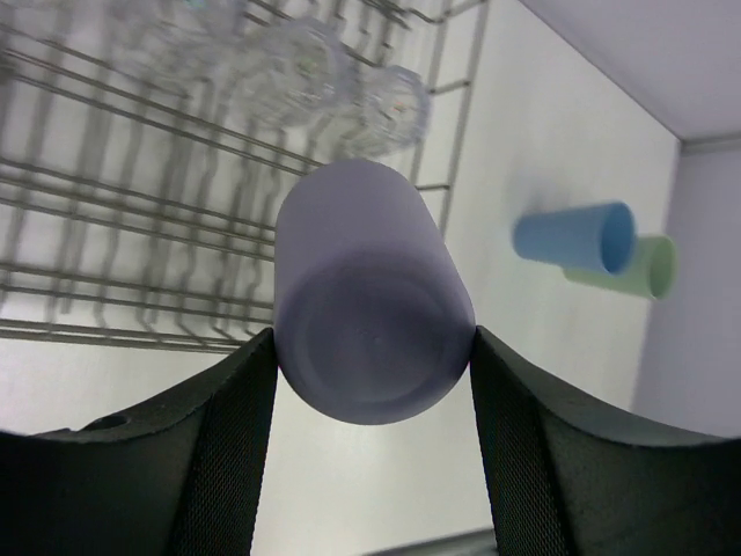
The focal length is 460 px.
Input: As the image shows it, is the rack at (140, 197) left or right of the blue cup at (591, 238)?
Output: left
Input: Left or right: which way does the rack at (140, 197) travel to reach the green cup at (650, 275) in this shot?
Output: right
Input: Is the blue cup at (591, 238) over 20 cm wide? Answer yes or no.
Output: No
Input: The green cup at (650, 275) is the target. Does the rack at (140, 197) need to go farther from the camera or closer to it to reach it? Answer with one word.
Output: farther
